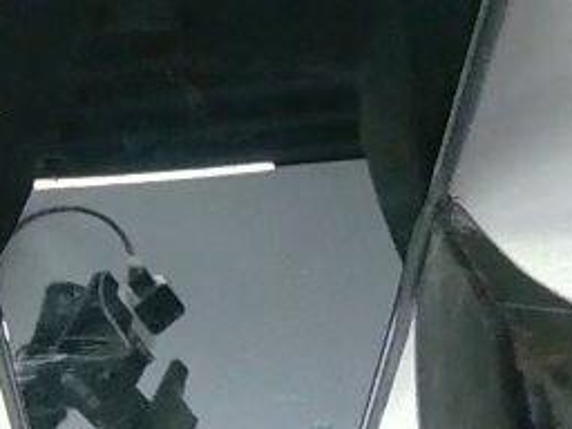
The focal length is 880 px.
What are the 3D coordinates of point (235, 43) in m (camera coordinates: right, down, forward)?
(-0.006, -0.022, 0.111)

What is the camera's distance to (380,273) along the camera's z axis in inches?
4.69

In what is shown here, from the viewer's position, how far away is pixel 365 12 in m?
0.11

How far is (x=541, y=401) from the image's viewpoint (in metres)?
0.07

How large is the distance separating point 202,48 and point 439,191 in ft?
0.15

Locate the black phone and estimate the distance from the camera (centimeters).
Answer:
(193, 18), 10.7 centimeters

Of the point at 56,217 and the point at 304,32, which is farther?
the point at 56,217

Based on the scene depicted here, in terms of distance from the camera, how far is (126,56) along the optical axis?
111 mm

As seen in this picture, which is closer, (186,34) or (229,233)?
(186,34)

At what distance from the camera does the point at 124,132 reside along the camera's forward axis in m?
0.12

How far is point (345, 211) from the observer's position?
13.6cm

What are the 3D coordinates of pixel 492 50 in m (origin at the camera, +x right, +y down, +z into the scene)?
(0.028, -0.022, 0.119)

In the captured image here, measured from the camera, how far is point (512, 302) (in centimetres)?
10.2

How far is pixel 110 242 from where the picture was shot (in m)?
0.14

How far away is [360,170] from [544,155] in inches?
1.32

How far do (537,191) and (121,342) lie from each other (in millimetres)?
77

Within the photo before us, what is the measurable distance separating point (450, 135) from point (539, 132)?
0.02 meters
